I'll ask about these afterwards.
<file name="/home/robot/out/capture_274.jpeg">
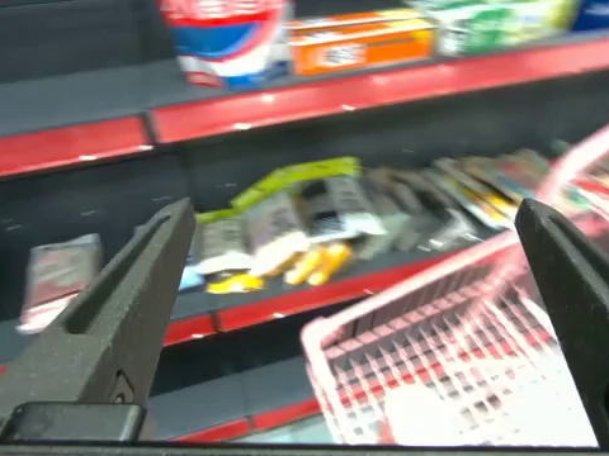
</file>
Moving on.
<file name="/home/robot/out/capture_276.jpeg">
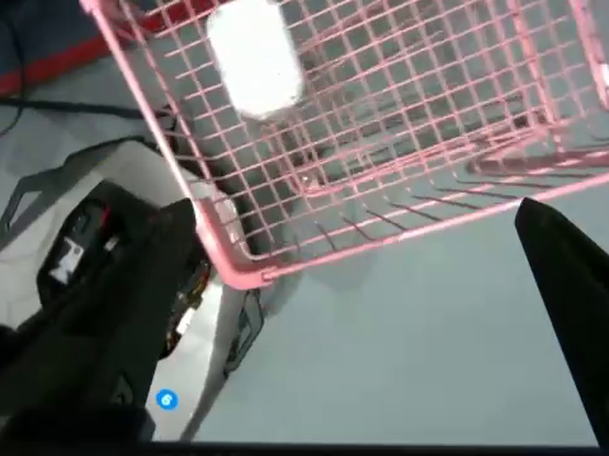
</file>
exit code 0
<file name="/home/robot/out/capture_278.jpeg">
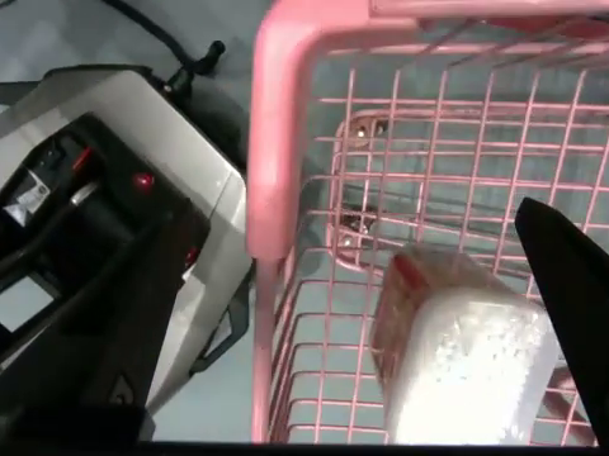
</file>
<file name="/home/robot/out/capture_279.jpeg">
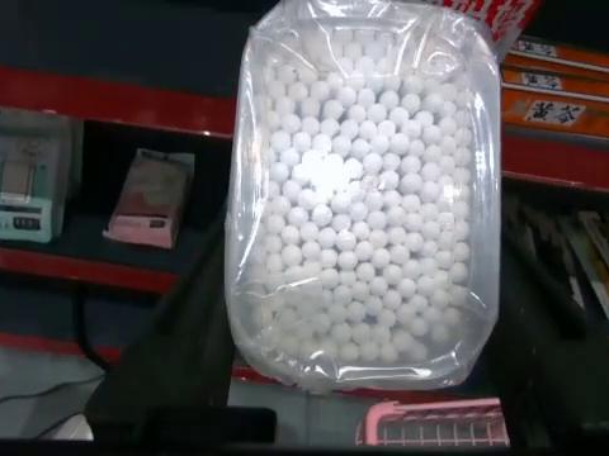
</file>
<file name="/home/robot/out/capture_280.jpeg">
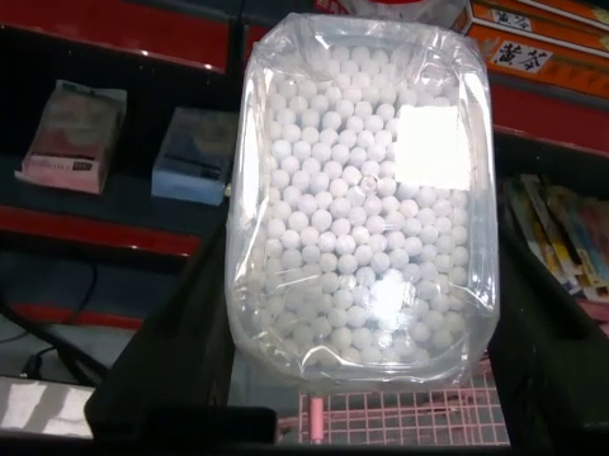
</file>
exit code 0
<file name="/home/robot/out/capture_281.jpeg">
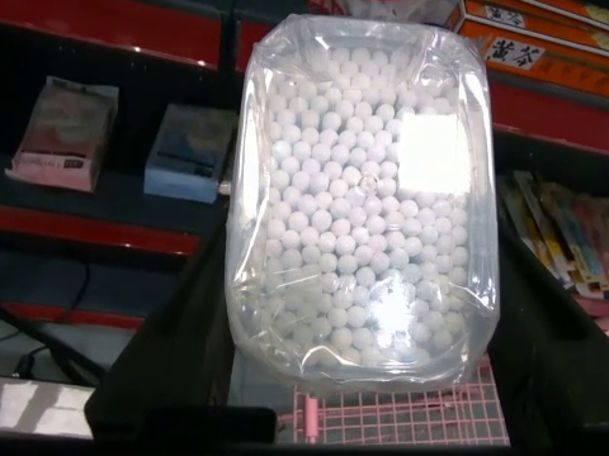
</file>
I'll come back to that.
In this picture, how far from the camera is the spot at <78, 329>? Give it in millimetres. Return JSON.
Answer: {"value_mm": 1024}
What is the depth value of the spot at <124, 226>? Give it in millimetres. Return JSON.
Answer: {"value_mm": 697}
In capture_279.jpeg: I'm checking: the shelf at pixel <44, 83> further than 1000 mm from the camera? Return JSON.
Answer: {"value": false}
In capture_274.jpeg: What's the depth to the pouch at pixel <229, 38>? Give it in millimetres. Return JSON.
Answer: {"value_mm": 487}
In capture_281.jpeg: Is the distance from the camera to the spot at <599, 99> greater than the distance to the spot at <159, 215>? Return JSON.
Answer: {"value": false}
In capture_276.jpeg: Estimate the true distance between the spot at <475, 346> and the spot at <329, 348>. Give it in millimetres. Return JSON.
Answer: {"value_mm": 379}
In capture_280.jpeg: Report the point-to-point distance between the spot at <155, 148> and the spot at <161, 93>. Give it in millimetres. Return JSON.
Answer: {"value_mm": 122}
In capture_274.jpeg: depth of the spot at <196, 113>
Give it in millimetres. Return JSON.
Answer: {"value_mm": 515}
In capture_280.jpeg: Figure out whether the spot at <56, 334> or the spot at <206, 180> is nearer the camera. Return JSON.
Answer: {"value": "spot at <206, 180>"}
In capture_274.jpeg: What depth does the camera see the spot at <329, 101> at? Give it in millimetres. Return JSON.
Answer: {"value_mm": 540}
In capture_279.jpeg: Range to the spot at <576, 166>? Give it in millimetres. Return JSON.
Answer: {"value_mm": 392}
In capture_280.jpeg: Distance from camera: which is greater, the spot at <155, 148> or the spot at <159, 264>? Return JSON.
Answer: {"value": "spot at <159, 264>"}
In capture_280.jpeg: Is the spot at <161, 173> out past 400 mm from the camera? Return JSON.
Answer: {"value": true}
